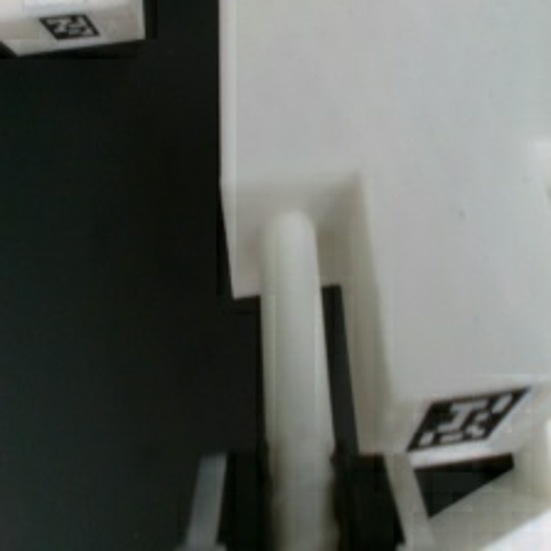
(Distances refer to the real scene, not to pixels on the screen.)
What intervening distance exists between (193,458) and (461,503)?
13.8 centimetres

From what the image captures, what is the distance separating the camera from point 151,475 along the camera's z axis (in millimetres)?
199

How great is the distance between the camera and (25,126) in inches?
7.52

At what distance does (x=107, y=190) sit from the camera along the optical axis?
19.5 centimetres

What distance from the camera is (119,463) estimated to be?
0.649ft

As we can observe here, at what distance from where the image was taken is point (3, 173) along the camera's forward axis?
19.0 cm

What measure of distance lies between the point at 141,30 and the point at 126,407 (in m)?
0.106

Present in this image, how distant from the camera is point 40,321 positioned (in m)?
0.193

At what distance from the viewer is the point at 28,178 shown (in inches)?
7.54

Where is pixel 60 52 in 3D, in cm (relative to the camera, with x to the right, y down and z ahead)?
(-10.8, -6.1, 19.2)

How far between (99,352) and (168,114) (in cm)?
7.6

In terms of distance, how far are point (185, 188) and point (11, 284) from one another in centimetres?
8.8

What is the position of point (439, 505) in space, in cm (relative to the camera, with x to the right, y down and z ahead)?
(8.1, 6.7, 19.8)

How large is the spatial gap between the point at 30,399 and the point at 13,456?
18mm

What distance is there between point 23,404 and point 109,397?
4.1 centimetres

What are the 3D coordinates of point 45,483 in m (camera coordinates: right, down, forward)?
(-0.117, 0.060, 0.194)

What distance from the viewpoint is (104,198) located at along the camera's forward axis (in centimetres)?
19.5

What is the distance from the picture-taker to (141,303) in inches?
7.78
